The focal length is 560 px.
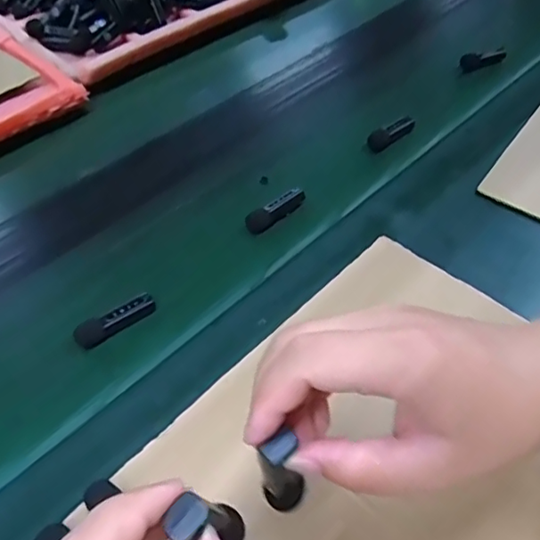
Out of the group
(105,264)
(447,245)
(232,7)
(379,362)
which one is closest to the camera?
(379,362)

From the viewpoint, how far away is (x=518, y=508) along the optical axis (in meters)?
0.320

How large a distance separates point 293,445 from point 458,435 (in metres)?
0.063

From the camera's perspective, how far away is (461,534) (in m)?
0.313

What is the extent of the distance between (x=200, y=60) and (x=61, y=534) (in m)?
0.645

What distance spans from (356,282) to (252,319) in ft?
0.292

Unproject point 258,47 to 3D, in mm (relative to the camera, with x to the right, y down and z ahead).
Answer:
(-17, -330, 832)

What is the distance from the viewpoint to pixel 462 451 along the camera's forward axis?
0.669ft

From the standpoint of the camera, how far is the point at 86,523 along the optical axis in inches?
6.57

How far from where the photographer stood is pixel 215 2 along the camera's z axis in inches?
31.17

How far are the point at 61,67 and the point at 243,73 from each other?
0.868 feet

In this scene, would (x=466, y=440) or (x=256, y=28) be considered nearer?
(x=466, y=440)

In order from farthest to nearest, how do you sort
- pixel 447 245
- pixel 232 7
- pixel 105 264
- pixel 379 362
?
pixel 232 7 > pixel 105 264 > pixel 447 245 > pixel 379 362

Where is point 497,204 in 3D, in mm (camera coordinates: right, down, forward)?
(213, -61, 524)

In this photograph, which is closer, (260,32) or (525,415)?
(525,415)

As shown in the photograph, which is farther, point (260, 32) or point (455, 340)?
point (260, 32)

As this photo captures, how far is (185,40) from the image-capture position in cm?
75.5

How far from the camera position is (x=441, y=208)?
526 mm

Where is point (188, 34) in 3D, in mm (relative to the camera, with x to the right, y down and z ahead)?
(-110, -317, 754)

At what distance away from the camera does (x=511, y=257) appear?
494mm

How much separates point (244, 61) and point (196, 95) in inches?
3.72

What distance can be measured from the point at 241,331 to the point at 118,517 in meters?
0.275

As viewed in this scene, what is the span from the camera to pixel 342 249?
19.39 inches
